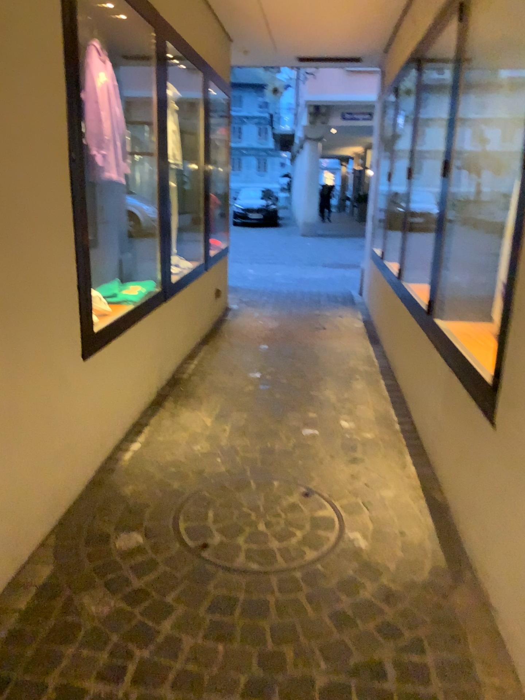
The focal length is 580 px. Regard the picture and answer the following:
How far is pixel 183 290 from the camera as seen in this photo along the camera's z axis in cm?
411

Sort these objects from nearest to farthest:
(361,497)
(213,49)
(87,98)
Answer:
(361,497), (87,98), (213,49)

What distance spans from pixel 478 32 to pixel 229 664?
2693 millimetres

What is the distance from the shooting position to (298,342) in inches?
183

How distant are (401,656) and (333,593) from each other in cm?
30

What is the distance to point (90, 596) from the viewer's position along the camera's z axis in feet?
5.93

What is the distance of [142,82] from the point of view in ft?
10.8

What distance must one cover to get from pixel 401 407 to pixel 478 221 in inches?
43.9

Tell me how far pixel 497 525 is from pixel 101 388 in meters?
1.73

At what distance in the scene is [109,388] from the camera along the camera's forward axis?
9.07 feet

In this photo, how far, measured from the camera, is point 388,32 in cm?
474

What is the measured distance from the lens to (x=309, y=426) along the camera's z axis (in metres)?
3.12

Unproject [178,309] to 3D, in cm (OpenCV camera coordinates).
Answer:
(-58, -23, 399)

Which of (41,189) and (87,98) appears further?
(87,98)

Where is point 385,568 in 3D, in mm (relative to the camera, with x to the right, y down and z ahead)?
(423, 771, 1972)

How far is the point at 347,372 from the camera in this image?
157 inches

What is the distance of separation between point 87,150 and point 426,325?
6.23ft

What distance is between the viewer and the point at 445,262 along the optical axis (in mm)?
2875

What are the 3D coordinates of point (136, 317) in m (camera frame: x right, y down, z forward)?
(-0.68, -0.14, 3.16)

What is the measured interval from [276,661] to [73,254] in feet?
5.20

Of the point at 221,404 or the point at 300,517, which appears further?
the point at 221,404

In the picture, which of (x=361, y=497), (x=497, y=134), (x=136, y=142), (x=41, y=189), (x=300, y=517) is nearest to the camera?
(x=41, y=189)

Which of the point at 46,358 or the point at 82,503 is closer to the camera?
the point at 46,358
